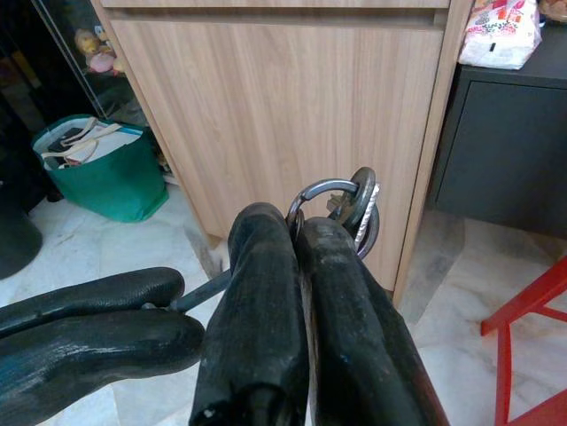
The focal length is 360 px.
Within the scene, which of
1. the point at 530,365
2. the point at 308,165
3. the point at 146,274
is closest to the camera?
the point at 146,274

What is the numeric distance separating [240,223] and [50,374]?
0.071 metres

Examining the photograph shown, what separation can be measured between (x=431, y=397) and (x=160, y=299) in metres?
0.105

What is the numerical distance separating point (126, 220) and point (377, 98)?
1024 millimetres

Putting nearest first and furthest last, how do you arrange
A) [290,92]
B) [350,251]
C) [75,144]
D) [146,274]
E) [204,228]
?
[350,251]
[146,274]
[290,92]
[204,228]
[75,144]

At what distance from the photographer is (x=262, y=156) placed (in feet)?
2.282

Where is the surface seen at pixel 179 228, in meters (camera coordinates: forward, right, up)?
(1.195, -0.338, -0.064)

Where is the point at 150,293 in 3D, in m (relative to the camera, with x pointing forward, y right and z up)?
(0.133, -0.049, -0.031)

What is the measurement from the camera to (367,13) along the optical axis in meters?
0.425

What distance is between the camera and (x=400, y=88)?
0.467 m

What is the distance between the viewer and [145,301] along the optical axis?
0.132m

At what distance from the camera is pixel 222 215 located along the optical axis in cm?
93.6

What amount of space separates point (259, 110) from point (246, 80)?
0.056 metres

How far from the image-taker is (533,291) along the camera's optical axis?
2.202 ft

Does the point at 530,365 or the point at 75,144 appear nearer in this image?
the point at 530,365

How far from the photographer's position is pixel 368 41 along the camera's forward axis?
0.440 metres

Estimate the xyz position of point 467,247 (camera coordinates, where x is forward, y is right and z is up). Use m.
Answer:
(1.010, 0.530, -0.107)

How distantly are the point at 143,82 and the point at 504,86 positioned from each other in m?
0.639

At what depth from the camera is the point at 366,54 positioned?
45.4 centimetres

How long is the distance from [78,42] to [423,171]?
1.176m

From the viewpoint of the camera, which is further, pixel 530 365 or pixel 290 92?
pixel 530 365

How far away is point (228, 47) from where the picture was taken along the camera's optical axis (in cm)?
54.3

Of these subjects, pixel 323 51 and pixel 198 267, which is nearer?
pixel 323 51
